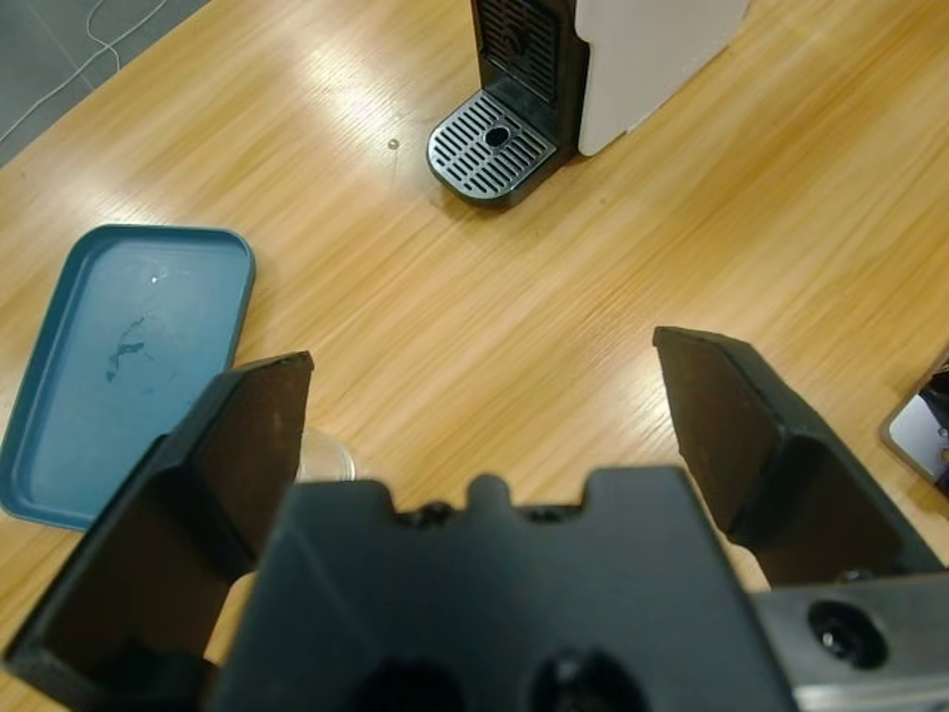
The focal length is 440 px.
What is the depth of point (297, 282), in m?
0.346
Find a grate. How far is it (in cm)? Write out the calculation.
Pixel: (485, 149)
Edges: (450, 185), (517, 117)
Size in pixels = sqrt((517 - 450)^2 + (185 - 117)^2) = 95 px
True size ≈ 7.4 cm
Distance = focal length * true size / size in pixels = 440 * 7.4 / 95 = 34.3 cm
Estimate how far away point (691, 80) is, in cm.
35.5
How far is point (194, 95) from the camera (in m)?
0.402
